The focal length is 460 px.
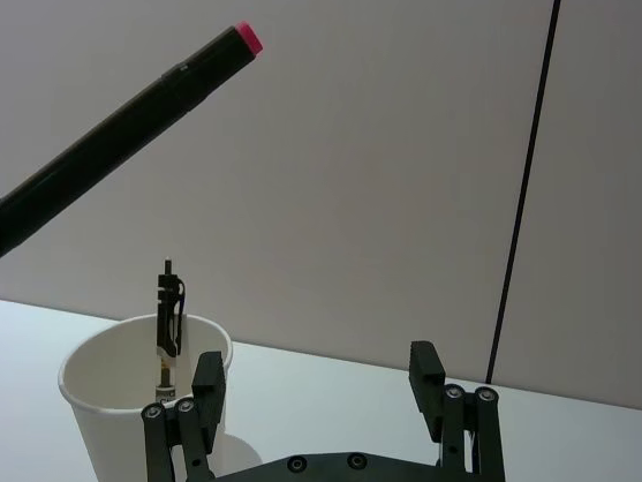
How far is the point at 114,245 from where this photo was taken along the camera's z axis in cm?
44.9

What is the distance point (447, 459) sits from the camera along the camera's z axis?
0.418 ft

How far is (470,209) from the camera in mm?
348

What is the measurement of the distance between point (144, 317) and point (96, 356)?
0.115 feet

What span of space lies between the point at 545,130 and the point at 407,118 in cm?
9.5

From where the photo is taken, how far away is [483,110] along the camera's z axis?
321 mm

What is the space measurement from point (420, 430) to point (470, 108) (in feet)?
0.80

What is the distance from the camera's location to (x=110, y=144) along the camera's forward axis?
0.503 ft

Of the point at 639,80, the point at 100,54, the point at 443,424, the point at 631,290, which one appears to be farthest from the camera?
the point at 100,54

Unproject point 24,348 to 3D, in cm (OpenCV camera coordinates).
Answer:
(-29.1, 10.6, 43.6)

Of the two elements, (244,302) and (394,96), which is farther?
(244,302)

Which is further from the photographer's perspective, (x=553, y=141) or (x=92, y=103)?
(x=92, y=103)

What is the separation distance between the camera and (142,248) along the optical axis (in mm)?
442

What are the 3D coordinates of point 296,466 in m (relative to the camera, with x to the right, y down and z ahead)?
(-0.006, 0.053, 0.108)

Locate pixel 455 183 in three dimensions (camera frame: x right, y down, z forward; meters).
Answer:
(0.101, -0.043, 0.344)

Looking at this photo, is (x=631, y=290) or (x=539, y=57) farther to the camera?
(x=631, y=290)

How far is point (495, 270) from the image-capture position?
0.36 meters

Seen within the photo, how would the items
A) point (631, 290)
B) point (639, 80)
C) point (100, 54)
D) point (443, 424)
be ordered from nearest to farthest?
point (443, 424) → point (639, 80) → point (631, 290) → point (100, 54)

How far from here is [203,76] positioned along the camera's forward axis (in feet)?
0.51

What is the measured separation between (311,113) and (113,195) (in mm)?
214

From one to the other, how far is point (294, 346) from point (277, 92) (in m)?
0.23

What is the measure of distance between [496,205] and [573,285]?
86 millimetres

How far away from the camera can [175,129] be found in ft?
1.27
